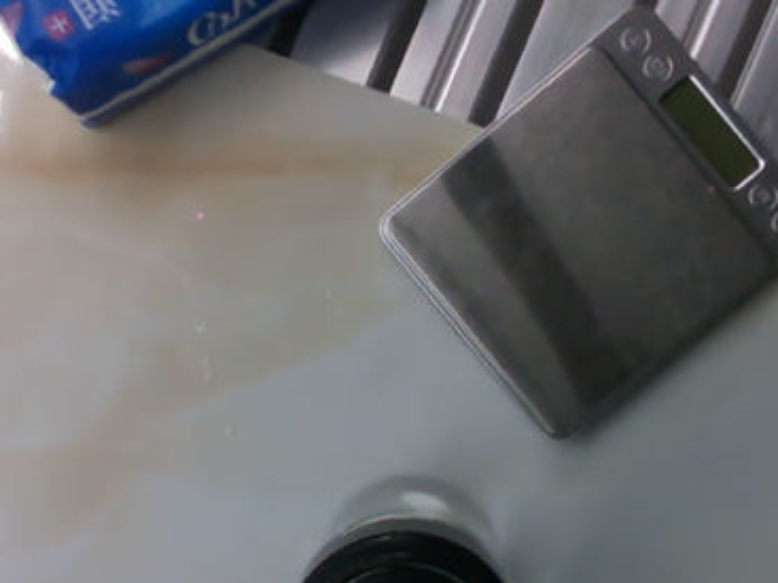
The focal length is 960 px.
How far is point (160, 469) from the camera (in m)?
0.362
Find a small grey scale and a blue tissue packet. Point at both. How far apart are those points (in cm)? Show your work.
Small grey scale: pixel (607, 223), depth ≈ 34.3 cm
Blue tissue packet: pixel (111, 49), depth ≈ 31.8 cm
Difference in the image plane ≈ 17.7 cm
Depth difference = 34.3 - 31.8 = 2.5 cm
Distance = √(difference in the image plane² + depth difference²) = √(17.7² + 2.5²) = 17.9 cm
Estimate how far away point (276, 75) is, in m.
0.359
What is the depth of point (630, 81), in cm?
34.3
